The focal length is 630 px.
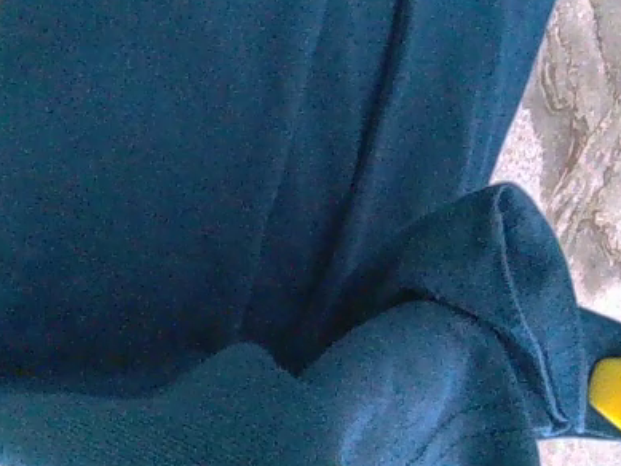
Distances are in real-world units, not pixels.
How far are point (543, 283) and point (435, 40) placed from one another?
0.131m

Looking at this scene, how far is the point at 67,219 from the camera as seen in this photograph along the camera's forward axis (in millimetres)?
174

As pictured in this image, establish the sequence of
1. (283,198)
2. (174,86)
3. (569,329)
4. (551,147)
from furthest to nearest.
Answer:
1. (551,147)
2. (283,198)
3. (174,86)
4. (569,329)

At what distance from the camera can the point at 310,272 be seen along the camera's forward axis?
24.0cm

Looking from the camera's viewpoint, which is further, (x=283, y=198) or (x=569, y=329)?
(x=283, y=198)

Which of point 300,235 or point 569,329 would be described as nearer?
point 569,329

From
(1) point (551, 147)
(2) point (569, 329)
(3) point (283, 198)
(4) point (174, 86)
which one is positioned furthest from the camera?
(1) point (551, 147)

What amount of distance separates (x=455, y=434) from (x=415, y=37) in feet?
0.503

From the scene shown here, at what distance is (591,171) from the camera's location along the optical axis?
376 millimetres

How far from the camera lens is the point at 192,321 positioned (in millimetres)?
207

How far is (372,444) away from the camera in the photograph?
0.403ft

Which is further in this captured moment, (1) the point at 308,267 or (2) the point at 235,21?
(1) the point at 308,267

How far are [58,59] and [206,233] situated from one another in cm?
6.8

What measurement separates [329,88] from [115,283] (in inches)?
3.96

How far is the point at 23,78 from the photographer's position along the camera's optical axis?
159 mm

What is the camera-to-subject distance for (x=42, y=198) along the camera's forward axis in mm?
168

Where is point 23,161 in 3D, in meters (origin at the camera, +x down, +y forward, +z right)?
(-0.018, 0.163, -0.075)

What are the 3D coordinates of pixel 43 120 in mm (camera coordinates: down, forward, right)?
(-29, 164, -70)

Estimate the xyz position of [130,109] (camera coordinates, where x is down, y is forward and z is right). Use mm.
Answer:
(-35, 179, -51)

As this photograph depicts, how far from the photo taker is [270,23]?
20.0 cm

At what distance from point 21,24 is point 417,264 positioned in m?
0.112

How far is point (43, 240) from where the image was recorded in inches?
6.73

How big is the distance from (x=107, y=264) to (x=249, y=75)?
73 millimetres
